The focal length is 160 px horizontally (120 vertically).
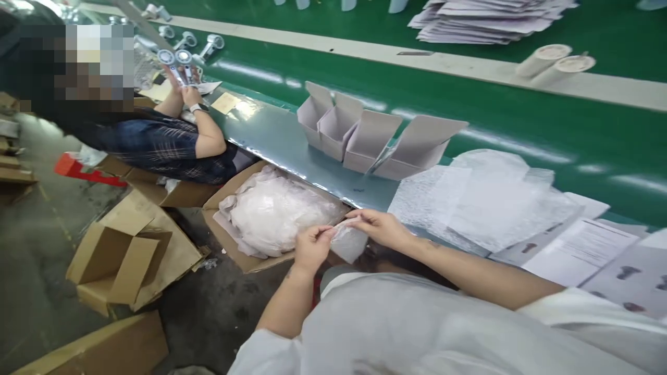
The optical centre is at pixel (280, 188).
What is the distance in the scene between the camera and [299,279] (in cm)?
30.4

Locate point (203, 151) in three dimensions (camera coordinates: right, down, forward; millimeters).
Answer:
(-296, -188, 633)

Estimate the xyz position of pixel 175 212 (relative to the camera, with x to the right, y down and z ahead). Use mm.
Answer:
(-1164, 355, 1831)

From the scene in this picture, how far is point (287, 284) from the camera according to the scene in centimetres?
30.8

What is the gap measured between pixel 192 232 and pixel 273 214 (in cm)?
151.0

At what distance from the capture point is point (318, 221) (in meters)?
0.694

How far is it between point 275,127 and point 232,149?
33.53 inches

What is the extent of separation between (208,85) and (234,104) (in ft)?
0.614

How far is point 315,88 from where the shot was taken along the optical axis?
1.195 feet

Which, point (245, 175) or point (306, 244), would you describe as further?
point (245, 175)

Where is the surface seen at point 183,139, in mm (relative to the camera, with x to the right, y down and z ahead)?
(-332, -225, 566)

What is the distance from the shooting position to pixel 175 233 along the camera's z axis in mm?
1483

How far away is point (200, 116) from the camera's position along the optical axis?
656mm

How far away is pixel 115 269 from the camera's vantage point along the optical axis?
3.984ft

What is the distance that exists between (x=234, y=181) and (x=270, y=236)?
0.363 meters

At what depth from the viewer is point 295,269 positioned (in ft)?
1.026

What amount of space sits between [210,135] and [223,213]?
0.490 meters

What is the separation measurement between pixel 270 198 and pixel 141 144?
1.655ft

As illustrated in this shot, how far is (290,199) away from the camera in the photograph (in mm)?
732
